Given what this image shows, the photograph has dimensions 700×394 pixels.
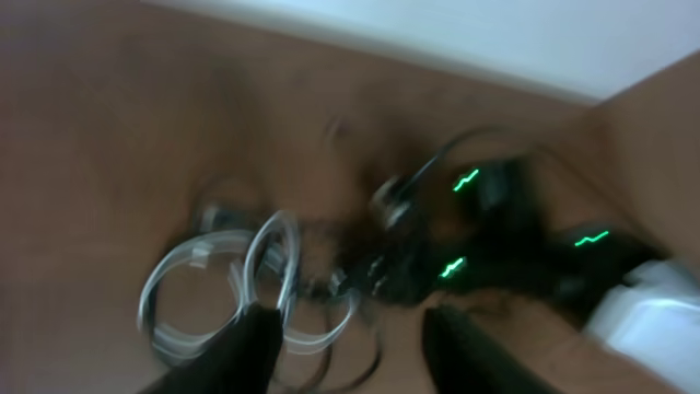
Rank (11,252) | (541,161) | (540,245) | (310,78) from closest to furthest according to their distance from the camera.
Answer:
1. (540,245)
2. (11,252)
3. (310,78)
4. (541,161)

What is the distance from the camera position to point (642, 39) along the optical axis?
65.9cm

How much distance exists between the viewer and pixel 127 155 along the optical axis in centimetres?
38.9

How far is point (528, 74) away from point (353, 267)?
587 mm

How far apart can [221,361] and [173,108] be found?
435 millimetres

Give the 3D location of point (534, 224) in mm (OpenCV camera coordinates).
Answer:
(161, 24, 313)

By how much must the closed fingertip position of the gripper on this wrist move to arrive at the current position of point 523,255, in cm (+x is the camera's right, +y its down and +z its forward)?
(14.1, 1.4, 19.5)

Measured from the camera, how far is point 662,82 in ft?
2.514

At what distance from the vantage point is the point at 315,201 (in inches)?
18.68

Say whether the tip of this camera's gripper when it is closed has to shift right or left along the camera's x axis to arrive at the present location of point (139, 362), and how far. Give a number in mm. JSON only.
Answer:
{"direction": "left", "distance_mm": 204}

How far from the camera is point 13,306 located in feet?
1.021

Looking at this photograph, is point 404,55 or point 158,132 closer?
point 158,132

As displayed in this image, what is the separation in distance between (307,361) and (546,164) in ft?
2.039

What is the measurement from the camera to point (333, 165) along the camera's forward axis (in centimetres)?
50.5

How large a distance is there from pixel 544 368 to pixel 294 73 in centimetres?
60.2

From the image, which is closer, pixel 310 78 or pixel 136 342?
pixel 136 342

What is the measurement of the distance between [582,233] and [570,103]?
719 mm

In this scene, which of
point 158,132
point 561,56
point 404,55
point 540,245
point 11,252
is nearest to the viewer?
point 540,245

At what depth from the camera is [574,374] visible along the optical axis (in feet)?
1.927

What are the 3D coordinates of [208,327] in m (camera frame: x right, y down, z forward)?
(-0.152, 0.137, 0.373)

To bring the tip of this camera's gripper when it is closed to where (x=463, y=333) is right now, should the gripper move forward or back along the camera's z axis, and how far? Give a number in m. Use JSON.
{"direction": "back", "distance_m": 0.020}

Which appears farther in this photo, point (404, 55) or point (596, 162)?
point (596, 162)

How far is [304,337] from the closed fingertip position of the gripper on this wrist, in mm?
348

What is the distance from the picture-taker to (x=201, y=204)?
1.341 ft

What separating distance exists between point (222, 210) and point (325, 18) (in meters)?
0.320

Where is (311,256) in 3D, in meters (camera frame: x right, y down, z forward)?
(-0.052, 0.074, 0.448)

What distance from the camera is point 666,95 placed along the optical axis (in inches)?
29.83
